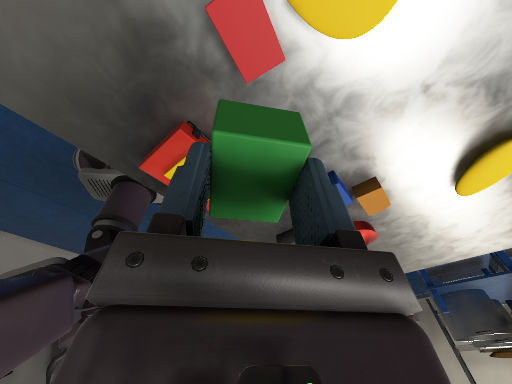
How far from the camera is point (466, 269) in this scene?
6.563 feet

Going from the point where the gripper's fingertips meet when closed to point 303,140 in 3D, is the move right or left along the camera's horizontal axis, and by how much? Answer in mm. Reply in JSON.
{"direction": "right", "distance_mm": 27}

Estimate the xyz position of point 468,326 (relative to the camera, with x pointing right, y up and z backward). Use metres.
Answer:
(1.488, -0.942, -1.443)

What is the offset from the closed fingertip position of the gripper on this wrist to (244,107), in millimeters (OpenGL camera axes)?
(-6, 41, 3)

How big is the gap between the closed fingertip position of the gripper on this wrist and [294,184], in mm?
27

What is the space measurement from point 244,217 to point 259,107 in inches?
3.11

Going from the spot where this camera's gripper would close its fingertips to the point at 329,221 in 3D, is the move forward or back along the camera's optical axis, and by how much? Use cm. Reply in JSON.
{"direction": "back", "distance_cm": 4.1}

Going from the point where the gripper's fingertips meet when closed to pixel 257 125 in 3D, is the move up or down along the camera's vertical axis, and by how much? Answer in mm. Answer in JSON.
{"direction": "up", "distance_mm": 26}

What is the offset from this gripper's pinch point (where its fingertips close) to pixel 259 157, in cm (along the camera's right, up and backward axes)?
(0.3, 0.8, 1.4)

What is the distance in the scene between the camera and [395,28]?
0.289 metres

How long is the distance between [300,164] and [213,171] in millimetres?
52

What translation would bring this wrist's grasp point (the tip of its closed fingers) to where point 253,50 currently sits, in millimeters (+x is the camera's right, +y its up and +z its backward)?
(-2, 172, -136)

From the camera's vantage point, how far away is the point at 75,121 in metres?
0.379

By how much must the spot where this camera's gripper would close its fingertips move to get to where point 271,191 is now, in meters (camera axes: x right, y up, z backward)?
(0.011, -0.011, -0.007)

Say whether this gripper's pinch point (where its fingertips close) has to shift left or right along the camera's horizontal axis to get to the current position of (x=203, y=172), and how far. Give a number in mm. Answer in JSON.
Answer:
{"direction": "left", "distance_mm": 24}

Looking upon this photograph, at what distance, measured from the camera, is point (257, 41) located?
260 millimetres

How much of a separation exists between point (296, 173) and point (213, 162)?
50 mm

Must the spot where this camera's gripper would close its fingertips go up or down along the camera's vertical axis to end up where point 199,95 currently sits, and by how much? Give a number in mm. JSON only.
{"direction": "up", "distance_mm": 153}

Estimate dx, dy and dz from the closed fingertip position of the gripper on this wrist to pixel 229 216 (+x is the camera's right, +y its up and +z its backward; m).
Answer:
(-0.019, -0.030, -0.026)

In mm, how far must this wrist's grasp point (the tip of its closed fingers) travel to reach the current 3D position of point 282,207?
36
